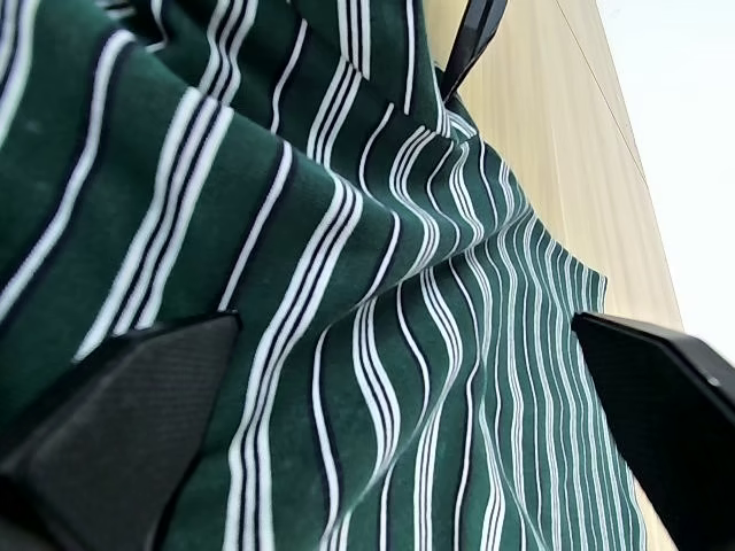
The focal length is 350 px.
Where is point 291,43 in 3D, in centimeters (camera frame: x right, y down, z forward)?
(-2.8, -8.8, 12.2)

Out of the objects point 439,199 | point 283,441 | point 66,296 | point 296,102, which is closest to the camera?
point 66,296

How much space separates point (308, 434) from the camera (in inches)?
3.96

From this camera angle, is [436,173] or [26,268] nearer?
[26,268]

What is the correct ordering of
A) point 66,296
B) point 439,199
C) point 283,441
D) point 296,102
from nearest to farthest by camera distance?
point 66,296, point 283,441, point 296,102, point 439,199

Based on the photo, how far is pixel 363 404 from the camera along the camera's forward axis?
11.2cm

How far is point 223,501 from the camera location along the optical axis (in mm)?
88

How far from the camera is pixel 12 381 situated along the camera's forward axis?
73 mm

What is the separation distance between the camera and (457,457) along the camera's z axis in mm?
141

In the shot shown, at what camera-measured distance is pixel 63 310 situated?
0.07 meters

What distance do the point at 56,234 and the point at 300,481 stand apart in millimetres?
84

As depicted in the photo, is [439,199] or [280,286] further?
[439,199]

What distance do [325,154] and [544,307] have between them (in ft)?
0.61

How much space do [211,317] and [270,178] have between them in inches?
1.56

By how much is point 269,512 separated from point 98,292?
2.69 inches

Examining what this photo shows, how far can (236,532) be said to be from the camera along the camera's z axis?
0.09 metres

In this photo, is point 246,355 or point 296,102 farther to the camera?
point 296,102

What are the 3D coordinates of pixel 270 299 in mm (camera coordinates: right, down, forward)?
(-26, 1, 89)

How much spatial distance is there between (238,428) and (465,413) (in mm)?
101

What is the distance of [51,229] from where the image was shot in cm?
7.6

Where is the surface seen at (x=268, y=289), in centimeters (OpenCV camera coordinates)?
(-2.7, -0.1, 8.9)

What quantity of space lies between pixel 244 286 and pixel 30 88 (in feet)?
0.20

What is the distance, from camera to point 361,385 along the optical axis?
0.11 meters
